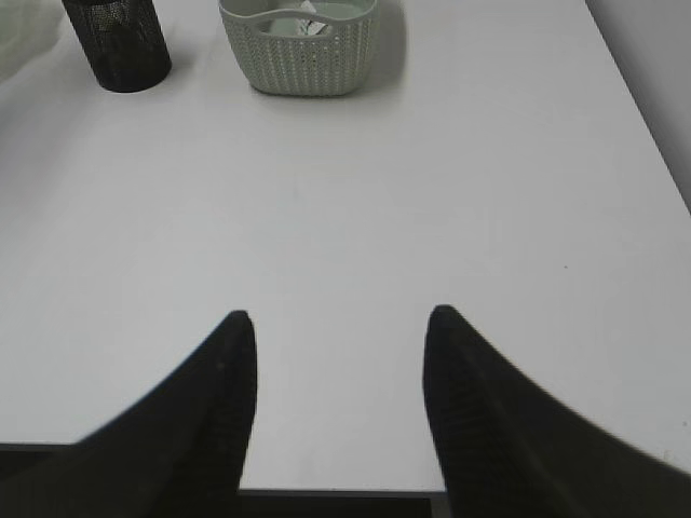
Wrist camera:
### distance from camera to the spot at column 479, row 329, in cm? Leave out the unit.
36.6

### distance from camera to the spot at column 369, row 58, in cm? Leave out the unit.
51.0

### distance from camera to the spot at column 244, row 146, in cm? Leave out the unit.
48.6

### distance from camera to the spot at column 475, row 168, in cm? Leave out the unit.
46.0

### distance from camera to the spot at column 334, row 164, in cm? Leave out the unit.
46.8

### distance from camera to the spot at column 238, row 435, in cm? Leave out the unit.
10.3

